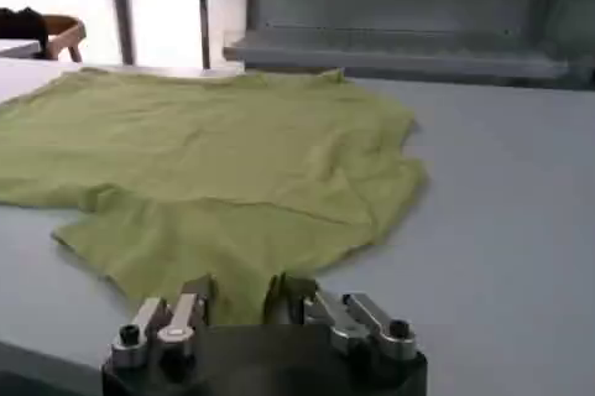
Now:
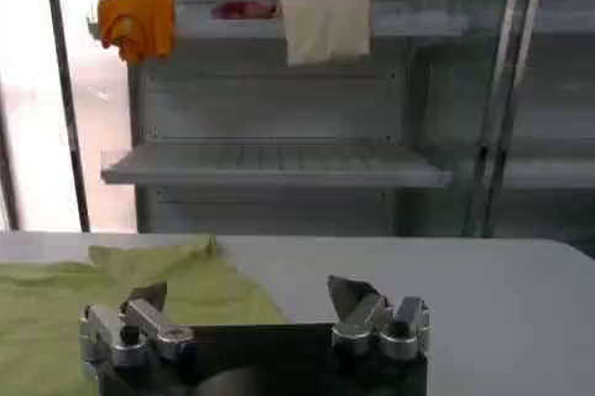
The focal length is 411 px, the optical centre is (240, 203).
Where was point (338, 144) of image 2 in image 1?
[450, 37]
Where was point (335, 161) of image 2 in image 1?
[445, 50]
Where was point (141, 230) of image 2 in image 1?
hidden
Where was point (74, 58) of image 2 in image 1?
out of view
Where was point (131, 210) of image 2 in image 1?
hidden
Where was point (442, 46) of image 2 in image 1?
out of view
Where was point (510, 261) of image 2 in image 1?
out of view
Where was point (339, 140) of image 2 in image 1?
[452, 34]
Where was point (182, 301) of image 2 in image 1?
[318, 101]
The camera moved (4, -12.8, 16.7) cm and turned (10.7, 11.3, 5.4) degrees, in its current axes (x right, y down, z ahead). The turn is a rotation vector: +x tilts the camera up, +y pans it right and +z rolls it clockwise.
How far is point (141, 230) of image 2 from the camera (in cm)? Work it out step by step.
Match in image 1: hidden, so can't triangulate
Depth ≈ 150.9 cm
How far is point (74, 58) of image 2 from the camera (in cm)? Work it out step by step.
Match in image 1: out of view, so can't triangulate
Depth ≈ 156.9 cm
